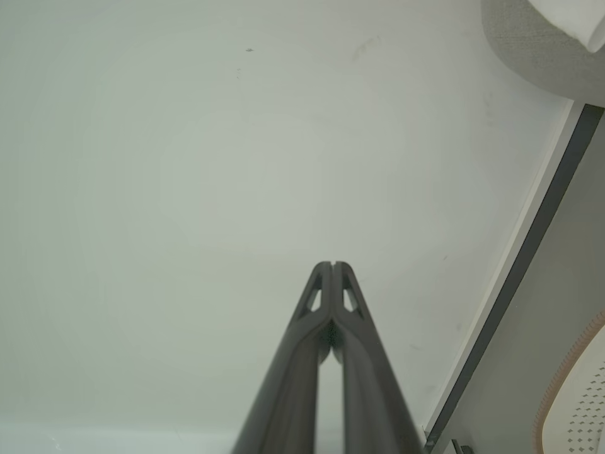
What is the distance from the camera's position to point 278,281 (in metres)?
0.662

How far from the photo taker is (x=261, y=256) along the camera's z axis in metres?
0.635

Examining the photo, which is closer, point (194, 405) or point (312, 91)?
point (312, 91)

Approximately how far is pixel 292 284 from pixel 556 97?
1.962 ft

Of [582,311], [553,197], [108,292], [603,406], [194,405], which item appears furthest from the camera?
[194,405]

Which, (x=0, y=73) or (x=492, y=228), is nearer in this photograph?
(x=0, y=73)

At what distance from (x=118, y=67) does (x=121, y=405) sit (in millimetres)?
861

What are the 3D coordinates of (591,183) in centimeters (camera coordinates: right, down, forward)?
(51.5, -8.2, 49.4)

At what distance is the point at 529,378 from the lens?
22.87 inches

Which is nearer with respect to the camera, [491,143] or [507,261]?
[491,143]

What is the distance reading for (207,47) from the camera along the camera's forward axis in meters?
0.477

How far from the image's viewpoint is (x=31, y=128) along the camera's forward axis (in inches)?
20.92

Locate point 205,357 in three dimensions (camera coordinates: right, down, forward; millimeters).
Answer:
(-246, 329, 773)

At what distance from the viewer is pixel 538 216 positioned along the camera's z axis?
571 mm

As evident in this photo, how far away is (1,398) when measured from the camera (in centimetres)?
84.1

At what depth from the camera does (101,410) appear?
87.1cm

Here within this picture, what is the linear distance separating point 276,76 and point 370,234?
1.049 feet

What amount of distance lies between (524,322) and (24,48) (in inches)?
40.27

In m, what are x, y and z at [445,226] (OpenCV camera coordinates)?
(0.284, -0.003, 0.595)

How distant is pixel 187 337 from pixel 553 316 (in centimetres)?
80.3

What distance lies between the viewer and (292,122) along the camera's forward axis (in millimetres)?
518

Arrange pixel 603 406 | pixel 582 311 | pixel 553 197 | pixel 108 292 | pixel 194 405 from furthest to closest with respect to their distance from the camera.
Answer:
pixel 194 405, pixel 108 292, pixel 553 197, pixel 582 311, pixel 603 406

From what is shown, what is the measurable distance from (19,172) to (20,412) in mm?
769
